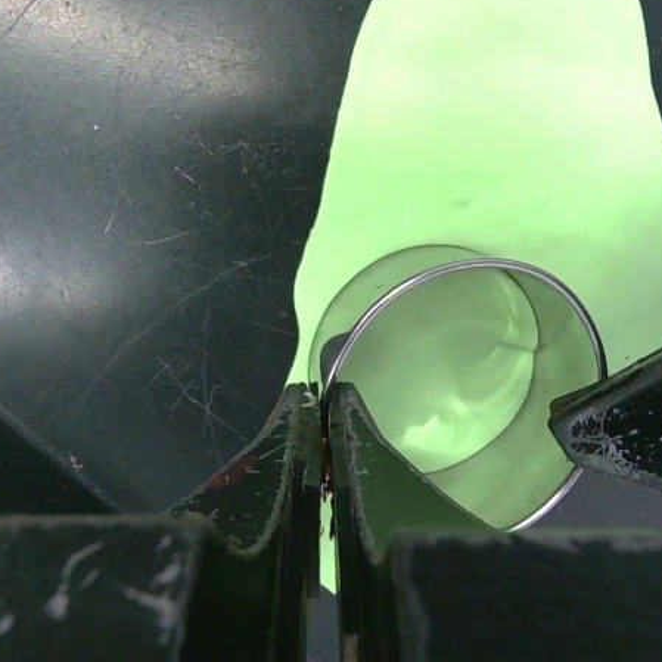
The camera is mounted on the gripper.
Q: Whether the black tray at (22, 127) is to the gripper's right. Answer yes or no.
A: no
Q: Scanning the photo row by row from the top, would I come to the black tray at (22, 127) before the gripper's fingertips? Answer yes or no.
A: Yes.
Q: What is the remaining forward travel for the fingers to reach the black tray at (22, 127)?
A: I'd say 45 mm.
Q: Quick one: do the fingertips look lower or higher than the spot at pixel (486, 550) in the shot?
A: The fingertips are higher in the shot.
